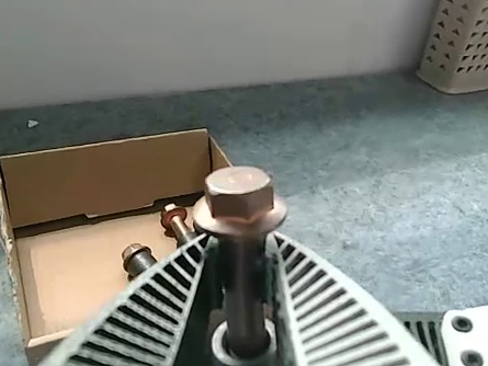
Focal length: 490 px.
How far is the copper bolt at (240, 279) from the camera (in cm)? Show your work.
True span ≈ 4.8 cm
Edge pixels: (240, 167), (240, 357)
Span in pixels = 357 - 167 = 190 px
Depth = focal length * true span / span in pixels = 490 * 4.8 / 190 = 12.4 cm
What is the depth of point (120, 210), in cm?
37.2
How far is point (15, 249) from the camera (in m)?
0.322
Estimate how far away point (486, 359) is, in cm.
12.5
